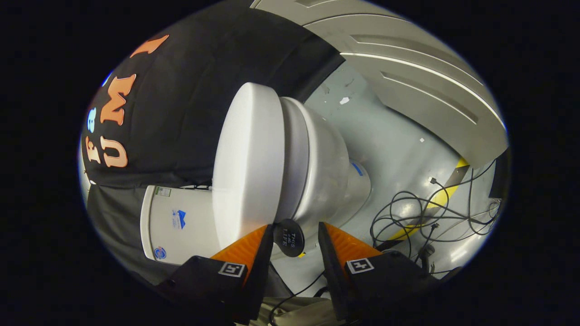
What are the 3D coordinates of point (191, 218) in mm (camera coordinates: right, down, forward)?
(-372, 205, 418)

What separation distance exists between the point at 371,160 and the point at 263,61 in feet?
2.216

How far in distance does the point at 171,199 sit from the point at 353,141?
702 mm

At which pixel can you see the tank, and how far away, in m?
(181, 222), 0.386 m

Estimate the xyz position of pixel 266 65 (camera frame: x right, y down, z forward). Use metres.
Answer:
(-0.130, -0.569, 0.537)

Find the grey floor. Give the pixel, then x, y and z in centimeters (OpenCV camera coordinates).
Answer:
(394, 149), at (27.2, -6.0, 33.2)

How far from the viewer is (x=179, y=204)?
426mm

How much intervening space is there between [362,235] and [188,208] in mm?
604

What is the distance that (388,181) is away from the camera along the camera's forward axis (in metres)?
0.336

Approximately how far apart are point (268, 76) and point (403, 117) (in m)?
0.635

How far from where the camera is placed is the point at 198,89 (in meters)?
0.497

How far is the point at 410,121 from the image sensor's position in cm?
29.3

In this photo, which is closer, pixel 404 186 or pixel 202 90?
pixel 404 186

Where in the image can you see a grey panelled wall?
[408, 68]

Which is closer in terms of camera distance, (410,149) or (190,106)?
(410,149)

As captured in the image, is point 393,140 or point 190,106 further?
point 190,106

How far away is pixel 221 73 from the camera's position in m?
0.484

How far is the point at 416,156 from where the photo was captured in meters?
0.284

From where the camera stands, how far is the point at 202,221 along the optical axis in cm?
42.8

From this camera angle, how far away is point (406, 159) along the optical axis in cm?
30.6
